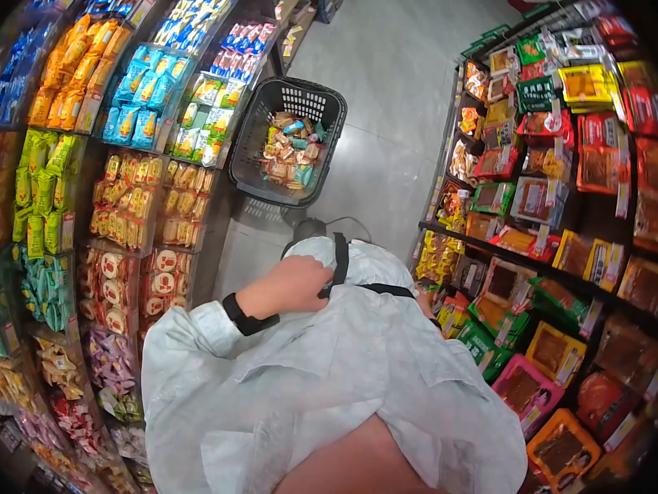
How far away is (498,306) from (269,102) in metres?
1.316

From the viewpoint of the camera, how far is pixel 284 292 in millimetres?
385

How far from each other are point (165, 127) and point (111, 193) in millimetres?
254

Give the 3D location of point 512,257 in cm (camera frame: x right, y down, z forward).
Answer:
(70.3, 3.6, 77.9)

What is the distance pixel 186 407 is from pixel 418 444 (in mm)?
243

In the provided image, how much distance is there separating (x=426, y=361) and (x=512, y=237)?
869mm

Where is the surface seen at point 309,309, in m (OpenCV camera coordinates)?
(-0.032, 0.104, 0.415)

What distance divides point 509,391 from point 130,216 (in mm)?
1354

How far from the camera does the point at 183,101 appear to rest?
0.601m

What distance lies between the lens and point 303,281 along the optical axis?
0.402m

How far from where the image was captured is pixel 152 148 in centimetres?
50.5

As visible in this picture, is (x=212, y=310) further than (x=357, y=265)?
No

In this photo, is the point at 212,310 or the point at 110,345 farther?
the point at 110,345

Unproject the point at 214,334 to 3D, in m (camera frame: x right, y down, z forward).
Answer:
(-0.167, 0.128, 0.328)

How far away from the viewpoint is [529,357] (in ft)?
2.048

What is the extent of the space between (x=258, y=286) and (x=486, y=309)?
37.63 inches

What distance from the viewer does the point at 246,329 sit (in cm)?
36.1

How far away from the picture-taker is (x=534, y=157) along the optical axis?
746 mm

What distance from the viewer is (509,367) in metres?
0.670

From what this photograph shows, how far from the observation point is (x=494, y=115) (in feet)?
3.325
